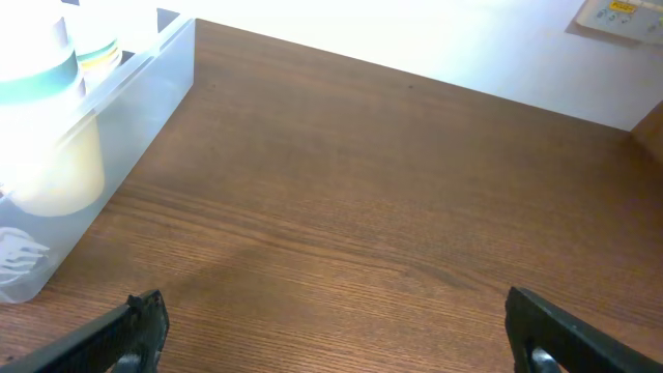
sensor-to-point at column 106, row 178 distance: 25.2 cm
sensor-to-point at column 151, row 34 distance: 38.5 cm
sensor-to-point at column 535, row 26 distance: 52.3 cm
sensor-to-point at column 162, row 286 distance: 23.1 cm
